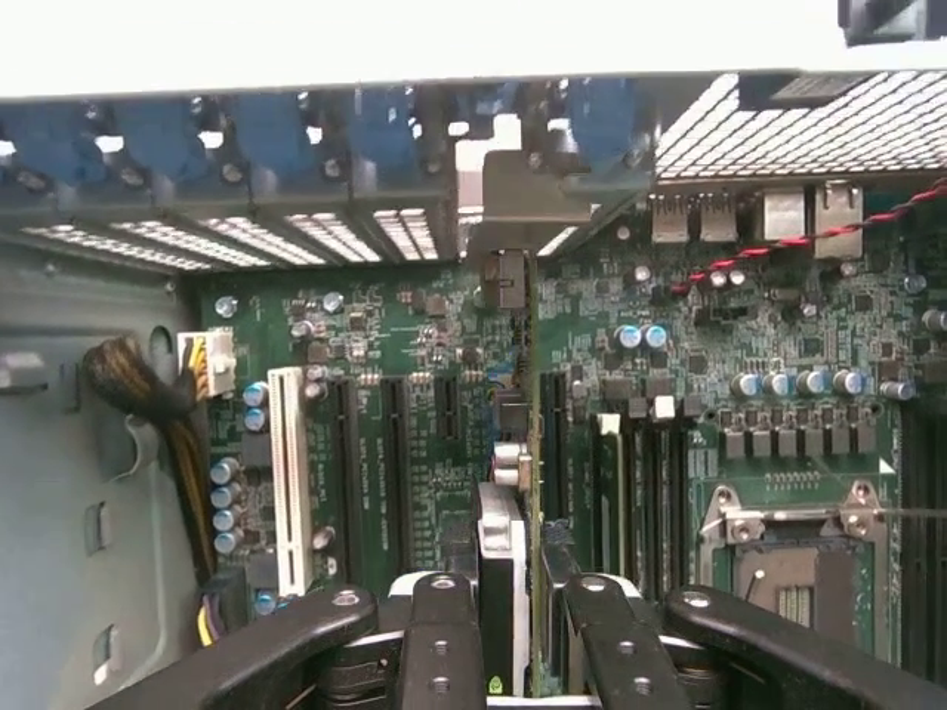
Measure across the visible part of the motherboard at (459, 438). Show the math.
Actual size ≈ 27.4 cm
Edges: (210, 438), (900, 438)
Apparent size = 900 − 210 = 690 px
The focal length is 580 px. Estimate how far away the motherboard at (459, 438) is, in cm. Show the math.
Depth = focal length × actual size ÷ apparent size = 580 × 27.4 ÷ 690 = 23.0 cm
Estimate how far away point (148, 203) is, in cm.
11.8
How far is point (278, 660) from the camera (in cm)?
8.5
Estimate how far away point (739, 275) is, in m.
0.215
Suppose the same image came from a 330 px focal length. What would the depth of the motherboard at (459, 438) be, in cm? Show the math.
Depth = focal length × actual size ÷ apparent size = 330 × 27.4 ÷ 690 = 13.1 cm
